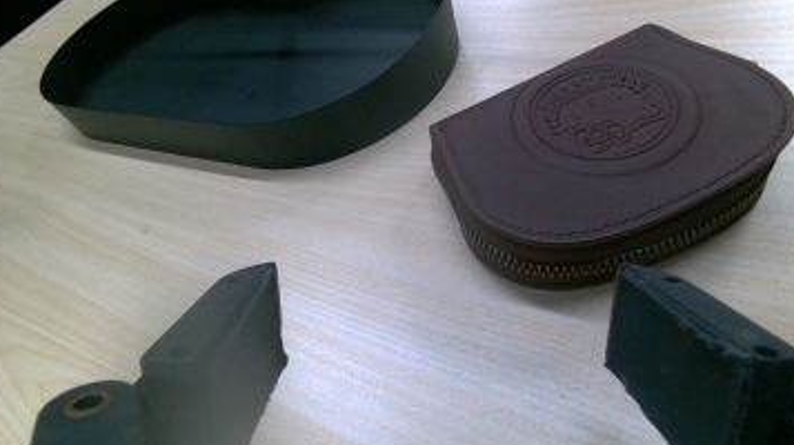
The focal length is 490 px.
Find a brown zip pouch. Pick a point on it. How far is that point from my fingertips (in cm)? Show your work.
Where the fingertips would meet: at (440, 290), depth ≈ 11.2 cm
Brown zip pouch: at (603, 165), depth ≈ 15.0 cm
Ahead = object depth - fingertip depth = 15.0 - 11.2 = 3.8 cm
Right of the fingertips ≈ 5.4 cm
Down from the fingertips ≈ -3.7 cm
Straight-line distance = sqrt(ahead^2 + right^2 + down^2) = sqrt(3.8^2 + 5.4^2 + (-3.7)^2) = 7.6 cm
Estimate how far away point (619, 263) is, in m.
0.146
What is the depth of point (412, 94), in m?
0.226
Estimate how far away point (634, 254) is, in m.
0.144
